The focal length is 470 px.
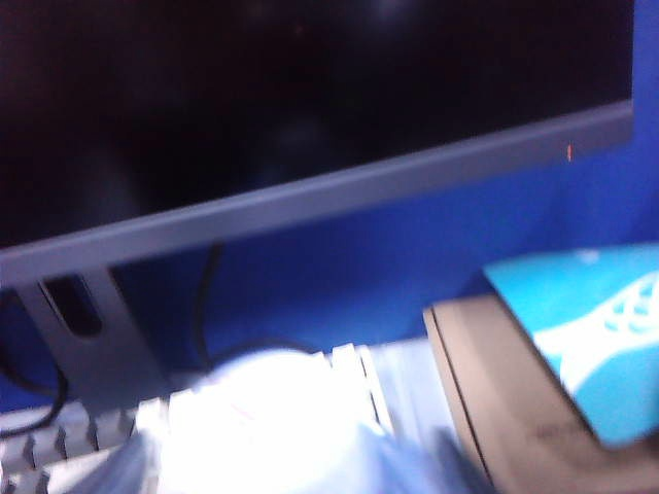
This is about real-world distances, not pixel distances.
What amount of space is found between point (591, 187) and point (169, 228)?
28.8 centimetres

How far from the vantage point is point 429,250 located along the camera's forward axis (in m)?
0.356

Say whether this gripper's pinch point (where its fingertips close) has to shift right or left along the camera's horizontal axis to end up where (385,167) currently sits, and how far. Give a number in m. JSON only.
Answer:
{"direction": "right", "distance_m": 0.029}

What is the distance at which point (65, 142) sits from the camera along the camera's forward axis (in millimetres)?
178

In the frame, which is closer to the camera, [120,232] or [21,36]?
[21,36]

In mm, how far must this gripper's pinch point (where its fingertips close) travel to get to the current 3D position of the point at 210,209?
118

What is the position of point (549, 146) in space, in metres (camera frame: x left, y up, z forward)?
(-0.085, 0.039, 0.188)

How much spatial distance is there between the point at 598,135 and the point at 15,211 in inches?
9.25

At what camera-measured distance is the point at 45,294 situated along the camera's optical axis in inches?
12.20

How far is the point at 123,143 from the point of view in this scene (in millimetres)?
180

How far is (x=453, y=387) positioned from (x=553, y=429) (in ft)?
0.204

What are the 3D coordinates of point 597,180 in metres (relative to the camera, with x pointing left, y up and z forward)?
(-0.185, 0.046, 0.331)

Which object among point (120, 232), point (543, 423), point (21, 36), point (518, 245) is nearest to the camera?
point (21, 36)

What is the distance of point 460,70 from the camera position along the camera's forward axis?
0.575 ft

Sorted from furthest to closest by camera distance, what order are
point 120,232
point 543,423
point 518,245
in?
point 518,245 → point 543,423 → point 120,232

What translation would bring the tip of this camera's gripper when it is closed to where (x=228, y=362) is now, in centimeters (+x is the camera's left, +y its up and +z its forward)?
(8.2, -6.2, 30.0)

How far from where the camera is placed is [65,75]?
0.551 ft

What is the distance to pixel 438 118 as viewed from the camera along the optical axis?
0.599 ft

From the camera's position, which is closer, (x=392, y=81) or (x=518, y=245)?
(x=392, y=81)

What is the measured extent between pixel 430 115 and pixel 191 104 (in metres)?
0.091

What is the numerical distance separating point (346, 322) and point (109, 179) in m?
0.242

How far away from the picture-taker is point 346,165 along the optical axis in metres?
0.189

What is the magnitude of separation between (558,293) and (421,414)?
0.121m

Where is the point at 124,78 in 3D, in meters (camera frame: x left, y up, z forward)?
(0.076, 0.060, 0.169)

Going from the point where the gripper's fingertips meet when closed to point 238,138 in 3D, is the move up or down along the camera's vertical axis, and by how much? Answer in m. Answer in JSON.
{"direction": "up", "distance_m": 0.079}

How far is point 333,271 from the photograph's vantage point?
363mm

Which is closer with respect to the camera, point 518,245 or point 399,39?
point 399,39
